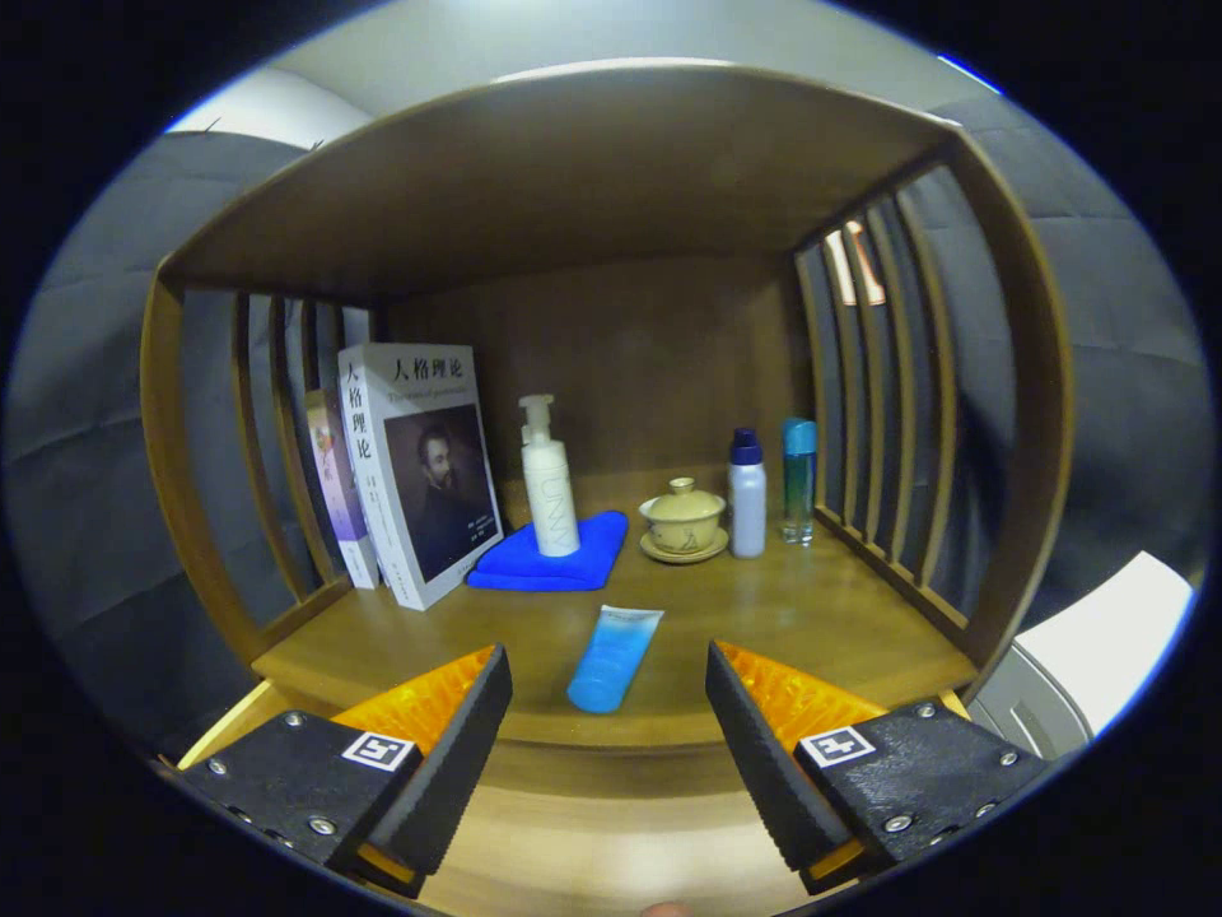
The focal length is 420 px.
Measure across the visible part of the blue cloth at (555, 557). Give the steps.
Real size: about 14.9 cm
Opposite edges: (473, 571), (620, 547)
Apparent size = sqrt((620 - 473)^2 + (571 - 547)^2) = 149 px
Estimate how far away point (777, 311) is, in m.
0.425
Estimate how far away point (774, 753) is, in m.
0.068
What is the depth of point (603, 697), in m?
0.197
